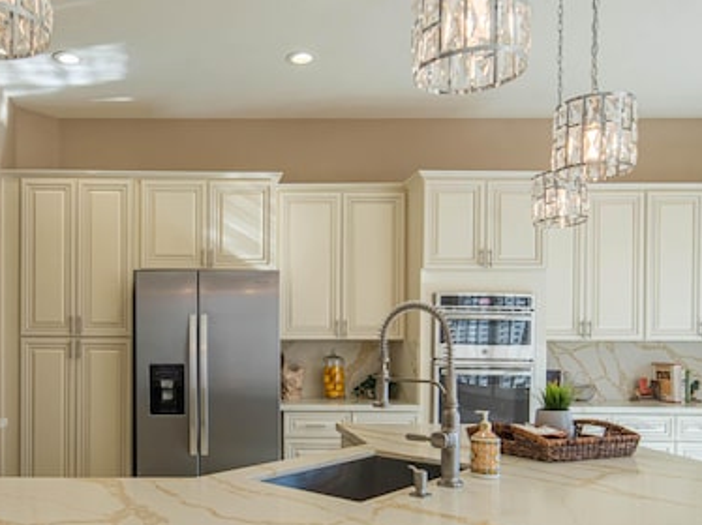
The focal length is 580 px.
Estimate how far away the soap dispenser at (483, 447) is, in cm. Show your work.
Edges: (485, 410), (485, 476)
True size ≈ 18.3 cm
Size in the image = 476 − 410 = 66 px
Depth = focal length × true size ÷ size in the image = 580 × 18.3 ÷ 66 = 160.8 cm
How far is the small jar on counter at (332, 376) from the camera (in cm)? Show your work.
Edges: (334, 352), (333, 399)
True size ≈ 34.6 cm
Size in the image = √((334 − 333)² + (399 − 352)²) = 47 px
Depth = focal length × true size ÷ size in the image = 580 × 34.6 ÷ 47 = 427.0 cm
